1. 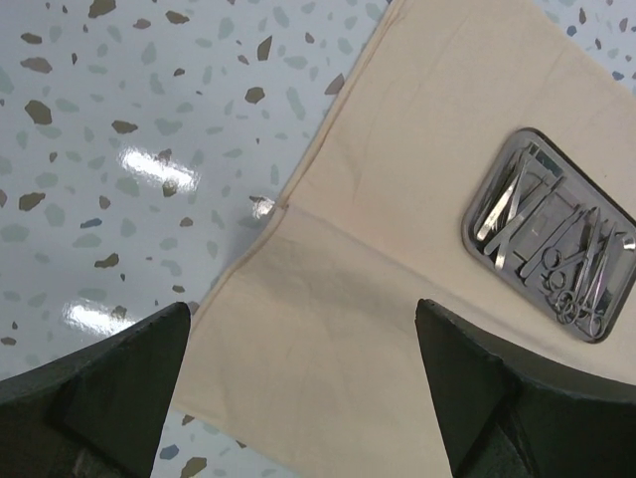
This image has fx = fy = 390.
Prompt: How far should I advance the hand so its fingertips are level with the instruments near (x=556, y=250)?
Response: 20.7 centimeters

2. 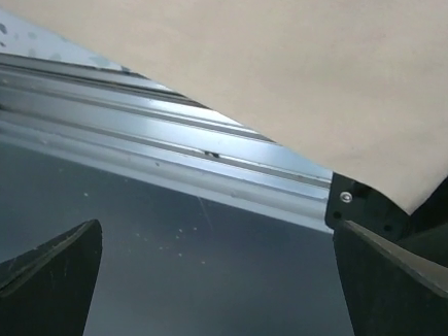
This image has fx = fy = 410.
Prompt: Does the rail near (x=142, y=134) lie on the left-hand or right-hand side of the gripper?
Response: left

